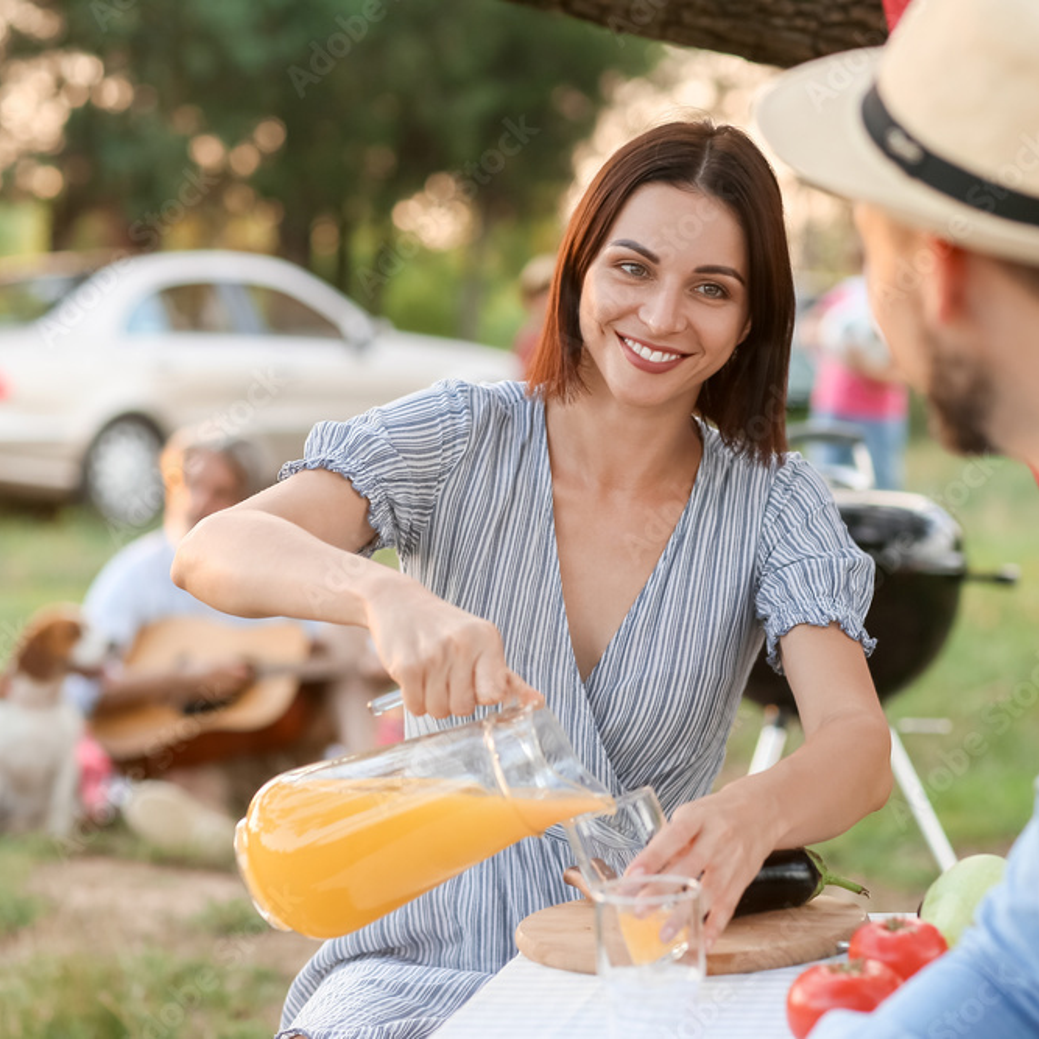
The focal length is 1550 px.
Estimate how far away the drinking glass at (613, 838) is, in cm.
181.5
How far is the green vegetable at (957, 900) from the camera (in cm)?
187.1
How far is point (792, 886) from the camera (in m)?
1.95
